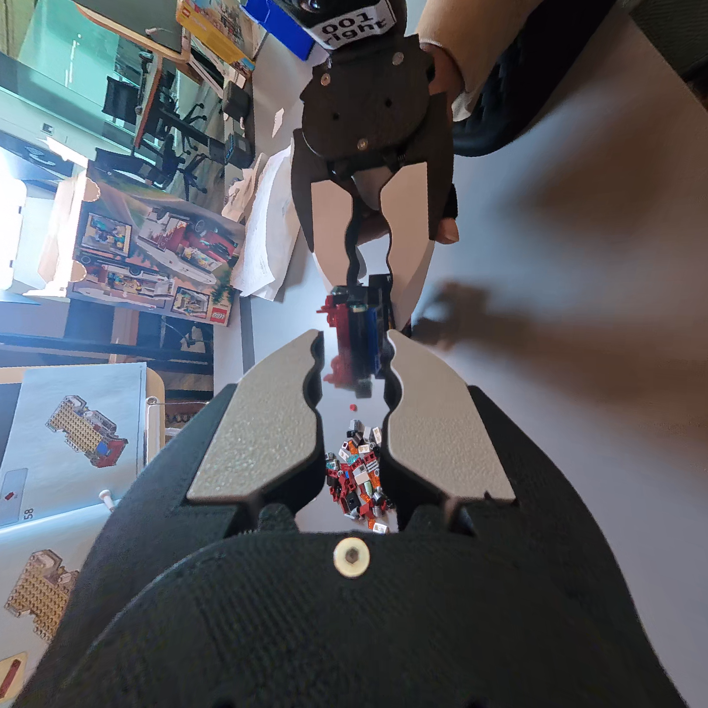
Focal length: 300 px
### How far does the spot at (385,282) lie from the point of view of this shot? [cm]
17.5 centimeters

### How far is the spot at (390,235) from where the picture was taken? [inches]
6.8 inches

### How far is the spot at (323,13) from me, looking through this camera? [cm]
12.5 centimeters

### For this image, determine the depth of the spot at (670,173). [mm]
184 millimeters

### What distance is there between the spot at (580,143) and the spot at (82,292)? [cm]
68.0 centimeters

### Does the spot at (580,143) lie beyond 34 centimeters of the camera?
No

